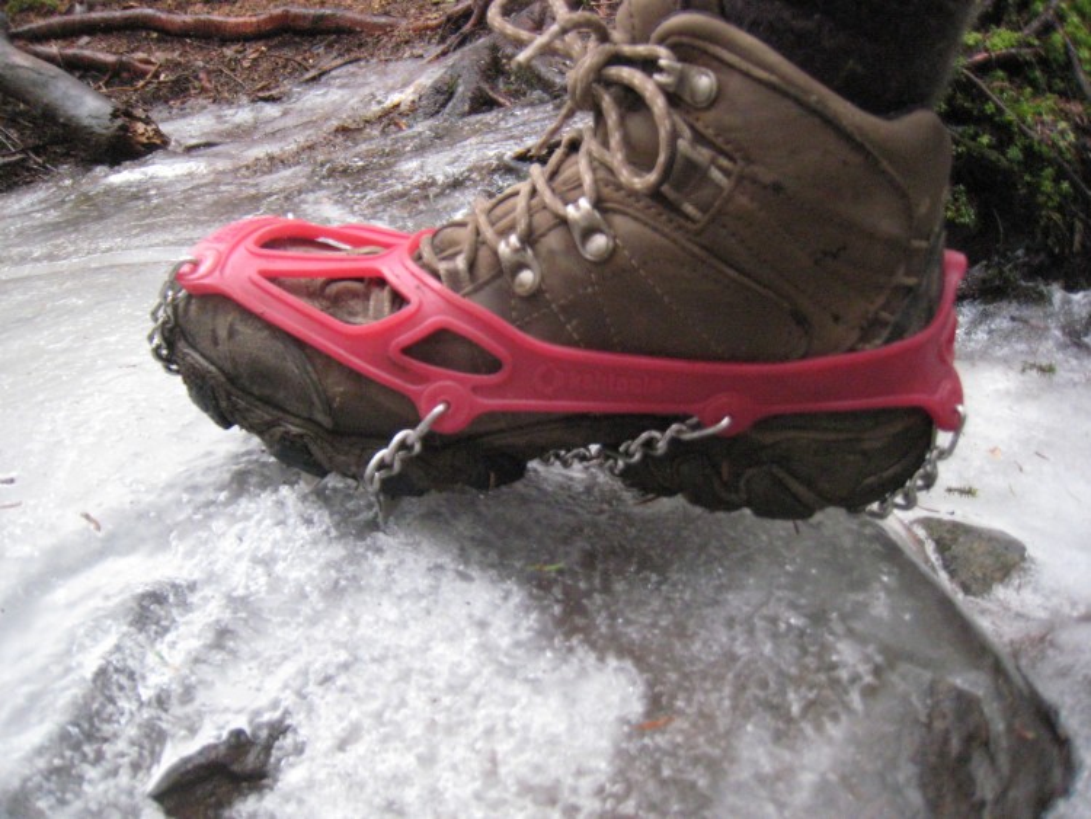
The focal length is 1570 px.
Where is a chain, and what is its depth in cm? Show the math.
Position in the image: (634, 447)
Endpoints: (541, 461), (729, 425)
Apparent size = √((729 - 541)² + (461 - 425)²) = 191 px
True size ≈ 7.3 cm
Distance = focal length × true size / apparent size = 1570 × 7.3 / 191 = 60.0 cm
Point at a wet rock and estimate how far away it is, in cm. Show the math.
Position in the image: (973, 553)
Endpoints: (915, 524), (1014, 570)
Apparent size = √((1014 - 915)² + (570 - 524)²) = 109 px
True size ≈ 4.9 cm
Distance = focal length × true size / apparent size = 1570 × 4.9 / 109 = 70.6 cm
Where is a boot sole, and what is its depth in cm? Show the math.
Position in the image: (688, 470)
Endpoints: (194, 400), (915, 470)
Apparent size = √((915 - 194)² + (470 - 400)²) = 724 px
True size ≈ 27.8 cm
Distance = focal length × true size / apparent size = 1570 × 27.8 / 724 = 60.3 cm
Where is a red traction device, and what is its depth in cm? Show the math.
Position in the image: (550, 362)
Endpoints: (178, 281), (957, 409)
Apparent size = √((957 - 178)² + (409 - 281)²) = 789 px
True size ≈ 29.6 cm
Distance = focal length × true size / apparent size = 1570 × 29.6 / 789 = 58.9 cm
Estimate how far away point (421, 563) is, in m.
0.626
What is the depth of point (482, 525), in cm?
64.6
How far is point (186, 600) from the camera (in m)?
0.613
